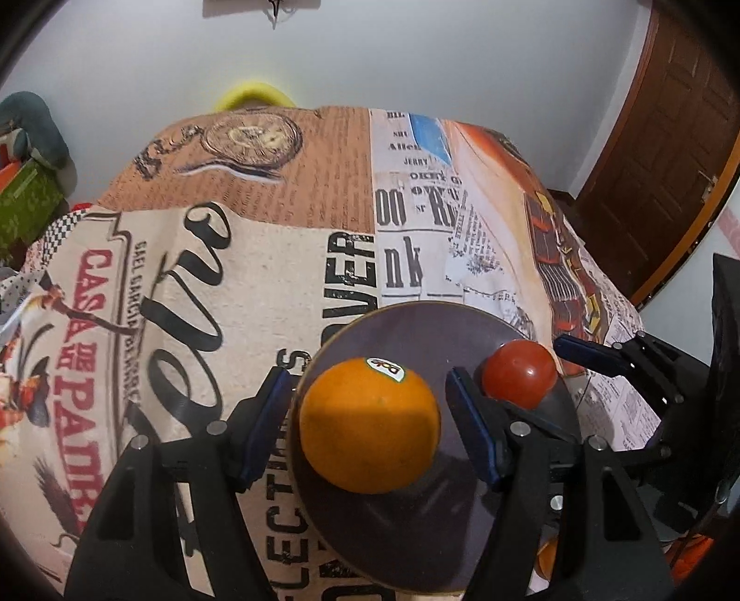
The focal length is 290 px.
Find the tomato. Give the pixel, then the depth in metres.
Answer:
(518, 375), 0.149 metres

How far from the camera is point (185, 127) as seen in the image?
26.4cm

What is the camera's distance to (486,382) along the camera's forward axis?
0.534 feet

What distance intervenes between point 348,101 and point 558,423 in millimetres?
1187

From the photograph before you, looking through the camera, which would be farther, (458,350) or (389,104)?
(389,104)

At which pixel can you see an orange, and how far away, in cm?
(370, 426), 10.3 cm

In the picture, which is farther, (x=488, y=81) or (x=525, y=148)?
(x=525, y=148)

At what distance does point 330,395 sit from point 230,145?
301mm

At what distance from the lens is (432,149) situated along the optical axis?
1.117 ft

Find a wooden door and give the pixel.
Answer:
(672, 138)

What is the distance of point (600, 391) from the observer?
0.187m

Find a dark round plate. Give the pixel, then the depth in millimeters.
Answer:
[416,333], 191 millimeters

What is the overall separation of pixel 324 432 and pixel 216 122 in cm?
37.7

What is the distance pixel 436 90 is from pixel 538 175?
0.983 m

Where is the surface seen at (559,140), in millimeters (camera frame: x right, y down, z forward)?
(1173, -984, 1271)

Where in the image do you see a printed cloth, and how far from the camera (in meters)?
[230, 259], 0.208 meters

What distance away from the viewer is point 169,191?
0.220 metres

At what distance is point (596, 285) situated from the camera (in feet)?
0.896

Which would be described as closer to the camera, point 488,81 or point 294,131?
point 294,131

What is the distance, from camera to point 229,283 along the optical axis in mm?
198

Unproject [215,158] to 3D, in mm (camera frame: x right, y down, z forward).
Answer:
(-165, -150, 244)

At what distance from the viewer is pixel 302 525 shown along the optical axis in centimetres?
11.4
